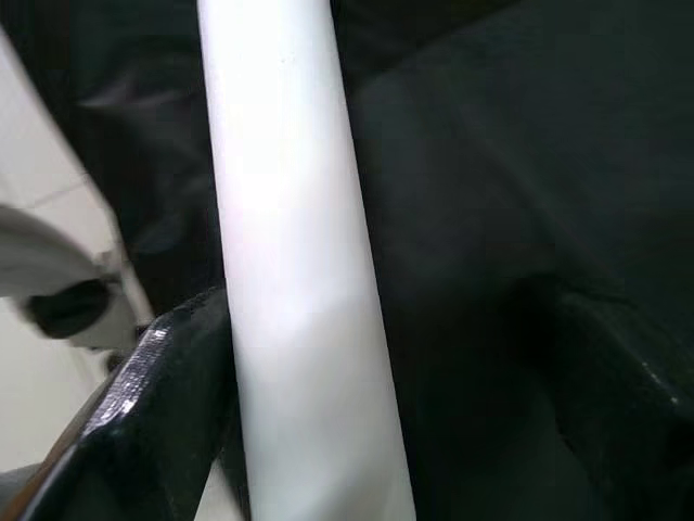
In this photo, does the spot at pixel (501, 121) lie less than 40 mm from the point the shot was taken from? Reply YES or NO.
NO

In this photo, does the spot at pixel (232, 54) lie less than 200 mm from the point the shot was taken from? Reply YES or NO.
YES

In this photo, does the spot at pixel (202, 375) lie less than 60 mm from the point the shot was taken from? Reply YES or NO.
NO

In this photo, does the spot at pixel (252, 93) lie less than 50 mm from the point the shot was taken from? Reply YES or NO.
NO

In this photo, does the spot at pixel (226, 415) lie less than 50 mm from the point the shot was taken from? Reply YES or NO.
NO

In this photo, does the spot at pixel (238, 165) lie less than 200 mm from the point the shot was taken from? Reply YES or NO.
YES

